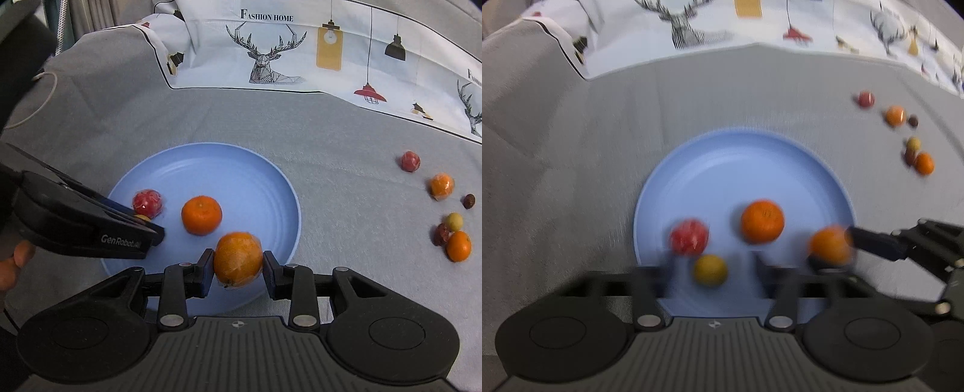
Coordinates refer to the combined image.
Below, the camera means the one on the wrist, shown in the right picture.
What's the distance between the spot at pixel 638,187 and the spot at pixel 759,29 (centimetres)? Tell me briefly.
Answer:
Just about 42.1 centimetres.
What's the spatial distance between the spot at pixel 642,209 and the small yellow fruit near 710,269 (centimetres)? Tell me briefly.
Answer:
Around 7.4 centimetres.
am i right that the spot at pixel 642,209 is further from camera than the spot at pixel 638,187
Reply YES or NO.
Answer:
NO.
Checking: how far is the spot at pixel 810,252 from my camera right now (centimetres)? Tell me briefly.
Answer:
About 17.3 centimetres.
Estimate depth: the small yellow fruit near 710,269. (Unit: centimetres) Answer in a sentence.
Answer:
The depth is 16.4 centimetres.
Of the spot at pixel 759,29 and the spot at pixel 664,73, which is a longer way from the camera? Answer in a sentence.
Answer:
My answer is the spot at pixel 759,29.
